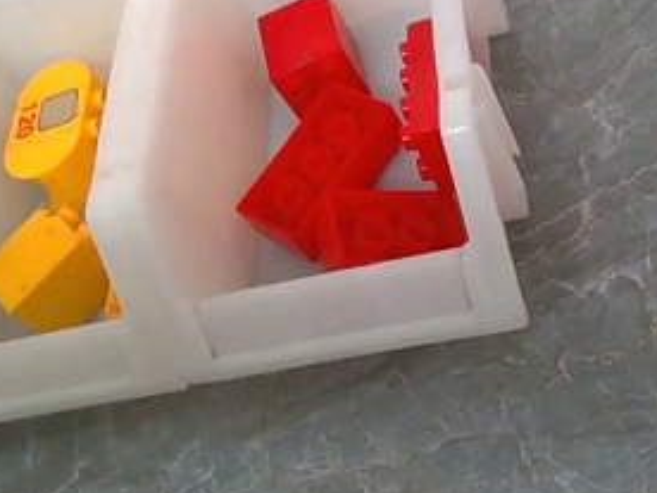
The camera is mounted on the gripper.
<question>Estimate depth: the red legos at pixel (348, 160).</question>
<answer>Approx. 34.6 cm.</answer>
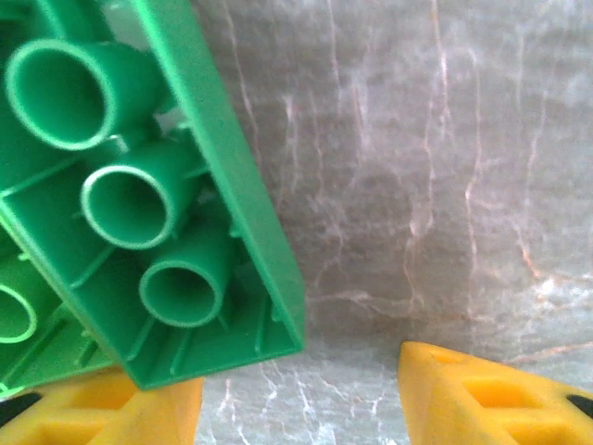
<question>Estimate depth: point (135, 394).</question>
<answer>Approx. 6.4 cm.</answer>
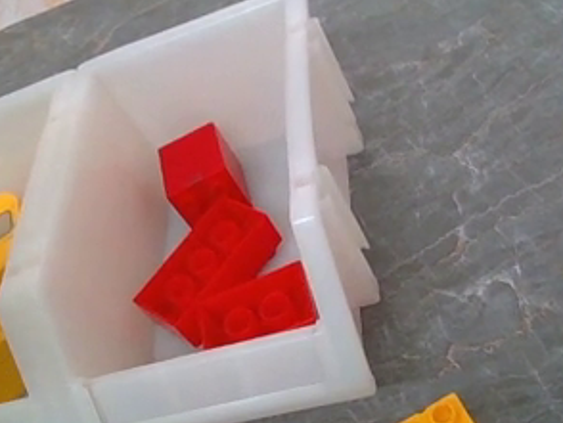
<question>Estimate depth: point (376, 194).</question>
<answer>Approx. 34.9 cm.</answer>
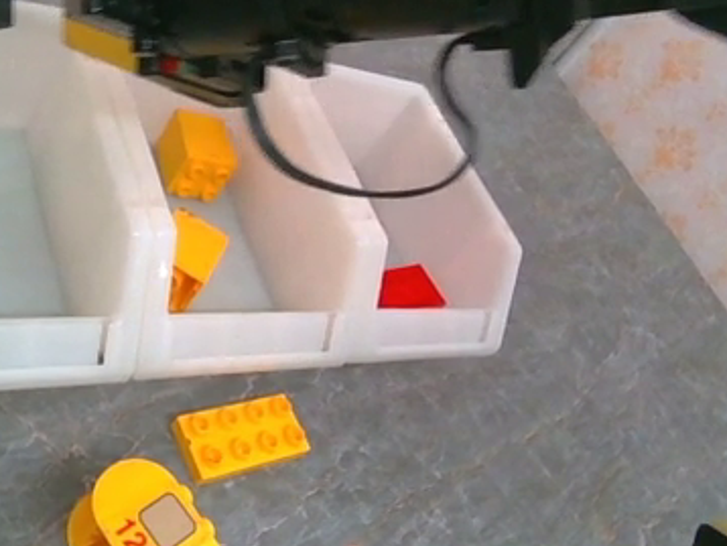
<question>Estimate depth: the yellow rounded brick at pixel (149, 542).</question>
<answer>Approx. 29.3 cm.</answer>
